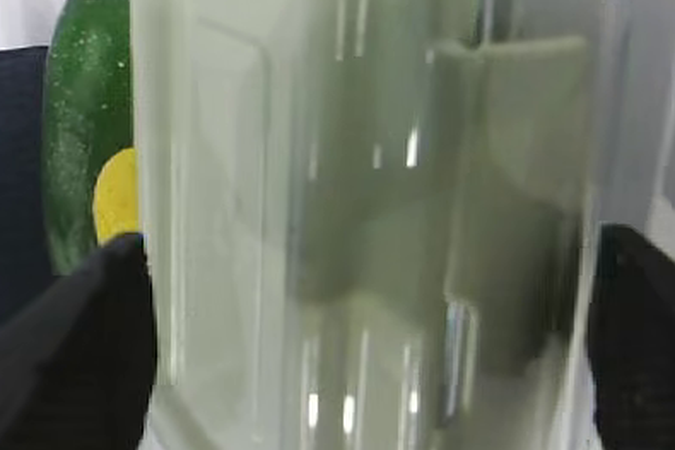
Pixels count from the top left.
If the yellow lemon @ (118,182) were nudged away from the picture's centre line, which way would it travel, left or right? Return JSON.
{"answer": "left"}
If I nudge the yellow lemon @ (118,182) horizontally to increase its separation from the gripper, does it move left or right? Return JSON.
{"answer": "left"}
